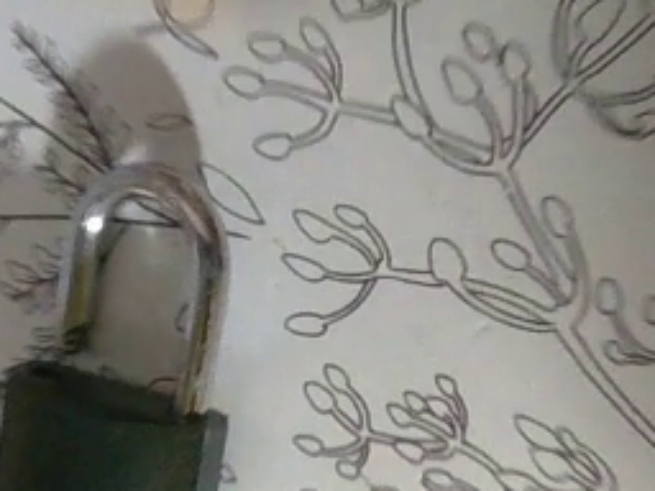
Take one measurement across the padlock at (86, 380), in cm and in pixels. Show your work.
True size ≈ 2.7 cm
Edges: (15, 368), (199, 399)
Size in pixels = √((199 - 15)² + (399 - 368)²) = 187 px
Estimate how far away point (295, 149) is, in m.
0.127
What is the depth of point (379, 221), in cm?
12.3
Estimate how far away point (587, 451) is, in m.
0.115
